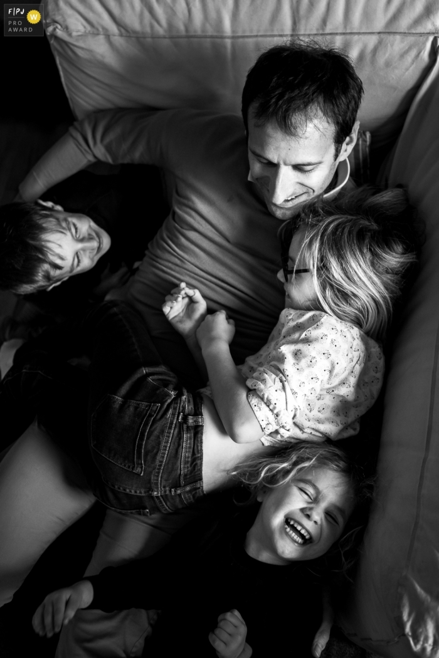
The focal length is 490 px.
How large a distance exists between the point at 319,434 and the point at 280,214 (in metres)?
0.49

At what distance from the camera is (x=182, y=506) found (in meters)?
1.07

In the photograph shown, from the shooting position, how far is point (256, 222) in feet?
3.90

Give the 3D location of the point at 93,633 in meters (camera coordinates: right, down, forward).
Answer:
(-0.27, 0.66, 1.07)

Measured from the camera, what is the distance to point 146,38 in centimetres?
123

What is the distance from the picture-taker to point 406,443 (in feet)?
2.84

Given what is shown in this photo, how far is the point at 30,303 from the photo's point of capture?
5.10ft

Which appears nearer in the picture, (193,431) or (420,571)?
(420,571)

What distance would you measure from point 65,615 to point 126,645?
0.16 meters

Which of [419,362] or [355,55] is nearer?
[419,362]

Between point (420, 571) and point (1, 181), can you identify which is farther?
point (1, 181)

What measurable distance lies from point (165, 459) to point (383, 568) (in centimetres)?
44

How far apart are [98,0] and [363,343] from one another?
3.45ft

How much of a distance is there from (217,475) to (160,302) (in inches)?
18.9

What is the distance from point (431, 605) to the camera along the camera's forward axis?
0.70 m

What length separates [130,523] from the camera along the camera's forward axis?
1150 millimetres

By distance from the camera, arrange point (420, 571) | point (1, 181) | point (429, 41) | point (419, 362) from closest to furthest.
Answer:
1. point (420, 571)
2. point (419, 362)
3. point (429, 41)
4. point (1, 181)

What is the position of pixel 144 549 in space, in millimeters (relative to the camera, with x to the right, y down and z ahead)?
(-173, 508, 1129)

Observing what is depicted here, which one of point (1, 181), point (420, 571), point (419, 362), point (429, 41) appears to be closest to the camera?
point (420, 571)

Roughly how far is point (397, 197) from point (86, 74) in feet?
3.03

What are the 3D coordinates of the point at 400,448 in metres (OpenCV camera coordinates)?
(0.32, 0.21, 0.88)

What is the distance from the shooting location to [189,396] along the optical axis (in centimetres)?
104

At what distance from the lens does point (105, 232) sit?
1.51m
